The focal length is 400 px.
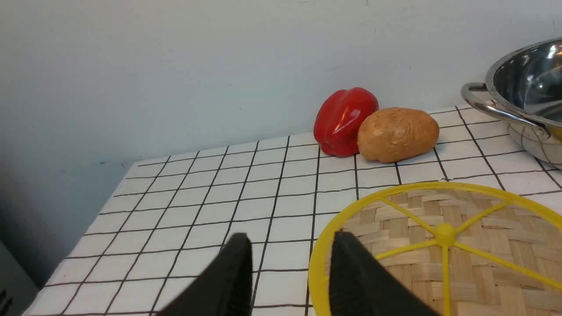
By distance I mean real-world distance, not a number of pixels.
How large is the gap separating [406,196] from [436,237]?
7.7 cm

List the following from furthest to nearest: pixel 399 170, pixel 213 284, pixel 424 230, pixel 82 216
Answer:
pixel 82 216, pixel 399 170, pixel 424 230, pixel 213 284

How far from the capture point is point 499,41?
53.5 centimetres

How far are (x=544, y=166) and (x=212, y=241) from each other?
1.161 ft

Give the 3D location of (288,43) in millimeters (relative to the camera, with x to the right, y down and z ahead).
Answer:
(8, -169, 558)

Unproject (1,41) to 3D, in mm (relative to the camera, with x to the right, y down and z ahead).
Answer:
(-419, -181, 591)

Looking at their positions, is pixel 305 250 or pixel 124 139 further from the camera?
pixel 124 139

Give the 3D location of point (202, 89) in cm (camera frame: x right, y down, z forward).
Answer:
(-12.3, -11.2, 60.7)

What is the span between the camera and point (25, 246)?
32.45 inches

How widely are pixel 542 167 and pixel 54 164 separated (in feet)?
2.410

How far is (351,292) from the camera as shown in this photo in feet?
0.295

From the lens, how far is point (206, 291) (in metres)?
0.082

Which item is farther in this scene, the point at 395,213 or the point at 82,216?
the point at 82,216

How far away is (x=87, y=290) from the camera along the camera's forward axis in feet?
1.316

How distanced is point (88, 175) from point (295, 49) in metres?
0.436

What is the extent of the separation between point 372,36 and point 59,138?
534 millimetres

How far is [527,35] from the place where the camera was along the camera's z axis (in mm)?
528

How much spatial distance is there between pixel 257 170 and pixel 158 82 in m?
0.217

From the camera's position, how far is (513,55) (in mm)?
481

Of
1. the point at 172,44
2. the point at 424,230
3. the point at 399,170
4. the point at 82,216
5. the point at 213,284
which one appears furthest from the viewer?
the point at 82,216

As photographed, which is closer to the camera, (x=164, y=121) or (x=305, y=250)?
(x=305, y=250)

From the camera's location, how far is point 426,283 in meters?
0.284

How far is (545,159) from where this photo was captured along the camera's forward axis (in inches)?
15.46
